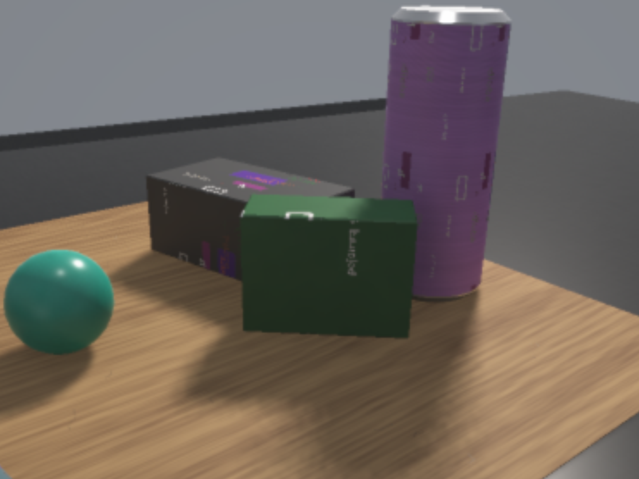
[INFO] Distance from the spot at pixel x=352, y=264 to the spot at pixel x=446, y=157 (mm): 66mm
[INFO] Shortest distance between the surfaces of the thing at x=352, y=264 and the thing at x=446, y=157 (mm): 8mm
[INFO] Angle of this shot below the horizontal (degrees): 20 deg
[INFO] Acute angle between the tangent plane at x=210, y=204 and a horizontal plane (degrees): 89 deg
